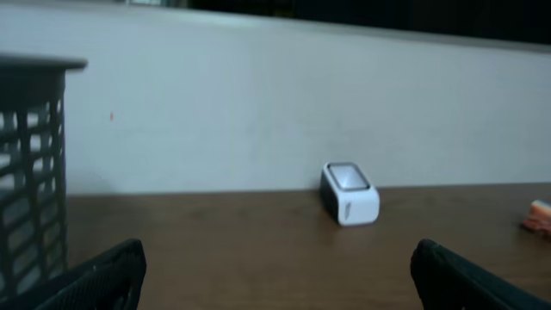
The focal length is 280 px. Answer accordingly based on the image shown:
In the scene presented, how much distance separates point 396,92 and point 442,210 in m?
0.287

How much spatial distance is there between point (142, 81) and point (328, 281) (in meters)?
0.482

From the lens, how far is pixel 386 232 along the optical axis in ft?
1.707

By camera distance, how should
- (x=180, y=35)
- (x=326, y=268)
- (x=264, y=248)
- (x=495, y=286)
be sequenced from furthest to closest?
(x=180, y=35)
(x=264, y=248)
(x=326, y=268)
(x=495, y=286)

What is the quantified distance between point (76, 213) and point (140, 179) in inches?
5.03

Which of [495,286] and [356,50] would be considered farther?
[356,50]

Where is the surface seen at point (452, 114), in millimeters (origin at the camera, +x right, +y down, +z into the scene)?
(440, -103, 697)

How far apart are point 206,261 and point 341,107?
42.5 cm

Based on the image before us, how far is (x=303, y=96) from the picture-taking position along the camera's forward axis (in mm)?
607

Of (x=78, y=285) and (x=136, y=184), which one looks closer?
(x=78, y=285)

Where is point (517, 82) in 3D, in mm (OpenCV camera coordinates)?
(615, -188, 707)

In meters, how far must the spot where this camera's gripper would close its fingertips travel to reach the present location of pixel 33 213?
0.254

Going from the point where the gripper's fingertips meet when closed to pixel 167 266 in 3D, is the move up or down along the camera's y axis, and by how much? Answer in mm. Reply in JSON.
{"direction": "down", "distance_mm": 125}

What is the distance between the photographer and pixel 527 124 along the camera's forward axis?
2.481 ft

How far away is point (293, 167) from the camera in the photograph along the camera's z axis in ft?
2.141

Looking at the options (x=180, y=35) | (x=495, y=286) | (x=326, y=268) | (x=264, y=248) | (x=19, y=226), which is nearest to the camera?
(x=495, y=286)

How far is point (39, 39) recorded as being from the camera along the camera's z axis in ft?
1.587

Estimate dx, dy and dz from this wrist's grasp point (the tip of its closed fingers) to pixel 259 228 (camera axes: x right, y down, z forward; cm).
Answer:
(-3.1, 9.8, 41.1)

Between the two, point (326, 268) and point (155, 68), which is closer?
point (326, 268)

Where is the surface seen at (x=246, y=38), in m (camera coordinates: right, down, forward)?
(-0.060, -0.231, 0.548)

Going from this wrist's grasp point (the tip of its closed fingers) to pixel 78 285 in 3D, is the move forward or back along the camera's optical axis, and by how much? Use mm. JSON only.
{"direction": "back", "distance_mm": 29}

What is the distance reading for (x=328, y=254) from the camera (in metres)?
0.448

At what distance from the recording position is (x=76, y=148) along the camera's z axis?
0.548 meters

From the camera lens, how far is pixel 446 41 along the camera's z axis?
2.116 ft

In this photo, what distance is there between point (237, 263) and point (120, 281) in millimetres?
356

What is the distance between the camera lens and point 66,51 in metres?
0.497

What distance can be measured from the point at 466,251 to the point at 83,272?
57.6 cm
